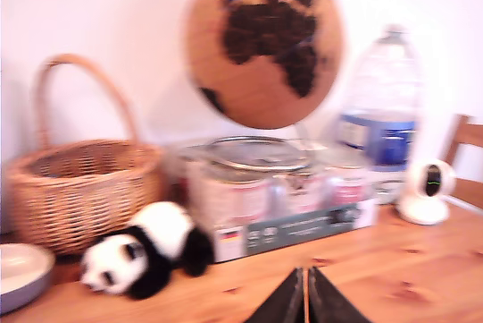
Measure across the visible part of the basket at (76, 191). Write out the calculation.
Physical size: about 20.6 cm
Edges: (11, 195), (130, 112)
Size in pixels = sqrt((130 - 11)^2 + (195 - 112)^2) = 145 px
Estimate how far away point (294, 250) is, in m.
0.628
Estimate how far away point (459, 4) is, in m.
0.916
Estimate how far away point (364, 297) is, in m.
0.523
